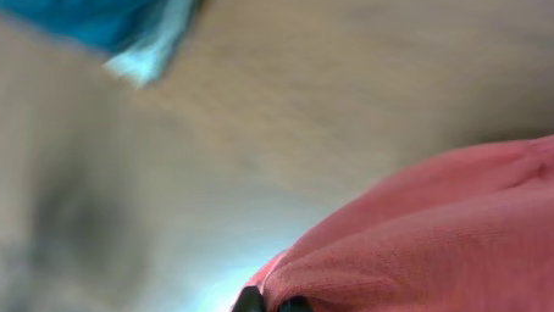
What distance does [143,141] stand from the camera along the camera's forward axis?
36.2cm

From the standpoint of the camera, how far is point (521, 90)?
256mm

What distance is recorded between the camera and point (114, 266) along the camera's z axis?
0.35m

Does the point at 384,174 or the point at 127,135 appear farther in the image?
the point at 127,135

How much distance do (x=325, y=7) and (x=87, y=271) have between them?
0.32 meters

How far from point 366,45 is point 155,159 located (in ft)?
0.67

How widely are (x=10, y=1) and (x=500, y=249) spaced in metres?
0.44

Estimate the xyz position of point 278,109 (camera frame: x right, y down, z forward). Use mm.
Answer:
(1, -37, 317)

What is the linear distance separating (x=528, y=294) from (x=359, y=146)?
13.9 cm

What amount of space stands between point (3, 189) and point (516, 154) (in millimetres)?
478

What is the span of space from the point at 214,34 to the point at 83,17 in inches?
4.49

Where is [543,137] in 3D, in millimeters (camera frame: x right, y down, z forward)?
(164, -11, 245)

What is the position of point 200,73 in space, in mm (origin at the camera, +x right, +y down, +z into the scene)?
(-67, -72, 351)

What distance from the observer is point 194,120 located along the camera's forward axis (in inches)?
13.59

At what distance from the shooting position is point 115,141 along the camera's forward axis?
37.5cm

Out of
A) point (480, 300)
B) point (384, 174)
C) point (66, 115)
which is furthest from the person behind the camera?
point (66, 115)

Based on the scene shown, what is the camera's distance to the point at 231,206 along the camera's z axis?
1.046 feet

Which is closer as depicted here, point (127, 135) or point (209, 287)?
point (209, 287)

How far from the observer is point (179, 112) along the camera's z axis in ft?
1.16

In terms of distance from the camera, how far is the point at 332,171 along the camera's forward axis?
29.3 centimetres

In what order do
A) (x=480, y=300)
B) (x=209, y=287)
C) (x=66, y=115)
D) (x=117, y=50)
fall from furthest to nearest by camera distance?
(x=66, y=115) > (x=117, y=50) > (x=209, y=287) > (x=480, y=300)

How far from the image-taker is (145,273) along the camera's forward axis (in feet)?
1.11

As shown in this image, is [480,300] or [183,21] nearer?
[480,300]
